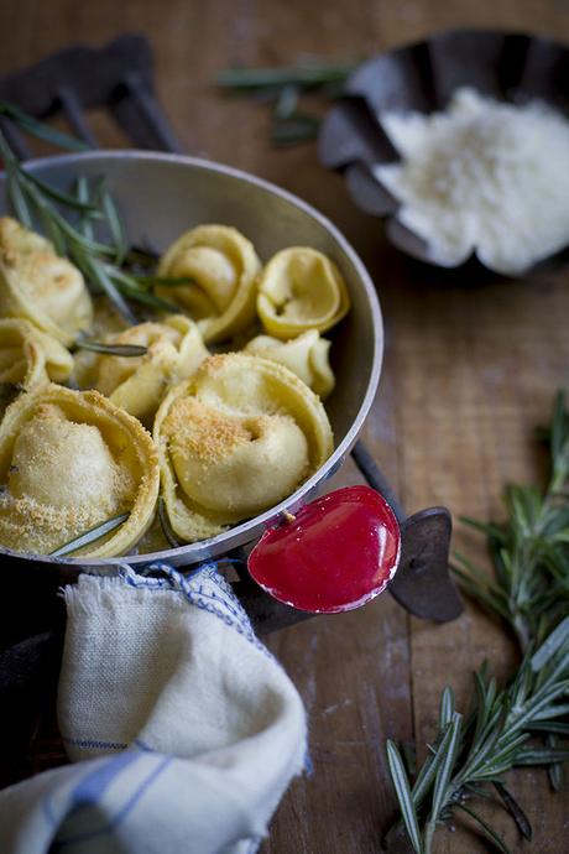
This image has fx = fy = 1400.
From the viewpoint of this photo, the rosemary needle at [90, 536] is 356 millimetres away.
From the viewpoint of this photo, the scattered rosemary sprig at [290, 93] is 556 millimetres away.
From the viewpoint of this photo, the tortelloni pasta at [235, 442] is 368 millimetres away.
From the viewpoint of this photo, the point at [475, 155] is 488 millimetres away.
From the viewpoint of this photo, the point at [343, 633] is 414 millimetres away.
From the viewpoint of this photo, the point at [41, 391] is 381 millimetres away.
